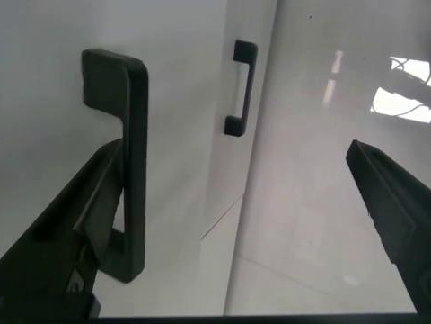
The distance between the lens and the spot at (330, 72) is 0.469 m.
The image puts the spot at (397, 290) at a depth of 0.512 m.
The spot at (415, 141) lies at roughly 0.435 m from the camera.
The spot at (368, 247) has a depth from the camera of 0.517 m.
